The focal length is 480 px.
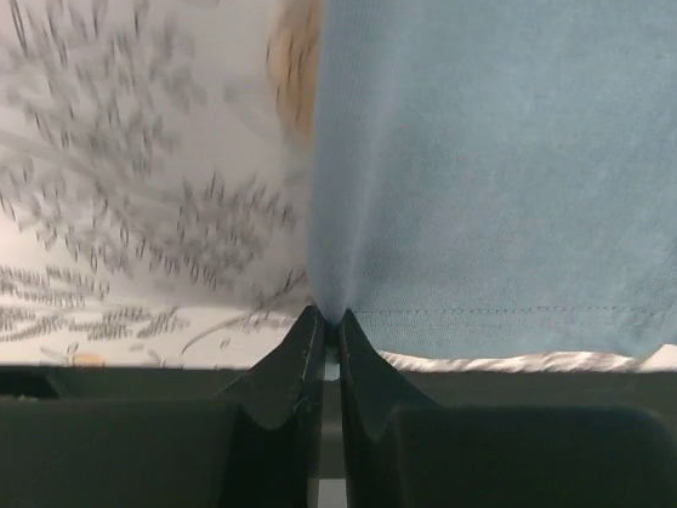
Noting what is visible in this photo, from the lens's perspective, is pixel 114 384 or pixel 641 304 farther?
pixel 114 384

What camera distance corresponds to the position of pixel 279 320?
6.10 inches

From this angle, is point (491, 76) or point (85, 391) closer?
point (491, 76)

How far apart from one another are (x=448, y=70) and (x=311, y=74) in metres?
0.027

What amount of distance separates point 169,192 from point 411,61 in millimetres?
62

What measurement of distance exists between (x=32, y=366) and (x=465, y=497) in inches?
7.28

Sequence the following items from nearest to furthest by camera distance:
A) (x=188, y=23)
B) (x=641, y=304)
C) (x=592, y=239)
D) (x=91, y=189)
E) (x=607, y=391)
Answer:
(x=188, y=23) < (x=91, y=189) < (x=592, y=239) < (x=641, y=304) < (x=607, y=391)

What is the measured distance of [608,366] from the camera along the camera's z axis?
0.190 m

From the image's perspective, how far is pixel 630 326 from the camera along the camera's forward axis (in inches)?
6.52

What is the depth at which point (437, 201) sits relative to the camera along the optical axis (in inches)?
4.77

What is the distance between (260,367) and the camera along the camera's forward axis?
0.093 m

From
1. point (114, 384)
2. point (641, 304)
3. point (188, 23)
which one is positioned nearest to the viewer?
point (188, 23)

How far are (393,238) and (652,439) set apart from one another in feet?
0.325

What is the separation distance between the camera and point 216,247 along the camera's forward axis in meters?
0.128

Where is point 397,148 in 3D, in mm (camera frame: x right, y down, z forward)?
(13, -24, 108)

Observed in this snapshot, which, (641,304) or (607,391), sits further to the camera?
(607,391)

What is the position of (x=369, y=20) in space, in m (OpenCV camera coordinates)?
(0.006, -0.042, 0.086)

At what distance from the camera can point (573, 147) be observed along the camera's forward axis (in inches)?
4.34

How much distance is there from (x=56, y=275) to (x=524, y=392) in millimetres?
182

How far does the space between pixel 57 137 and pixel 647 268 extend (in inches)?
6.35

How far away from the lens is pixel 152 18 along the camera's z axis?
84 millimetres

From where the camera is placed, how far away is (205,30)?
0.283 feet

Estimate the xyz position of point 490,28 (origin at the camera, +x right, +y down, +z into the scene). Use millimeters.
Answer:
(28, -42, 89)
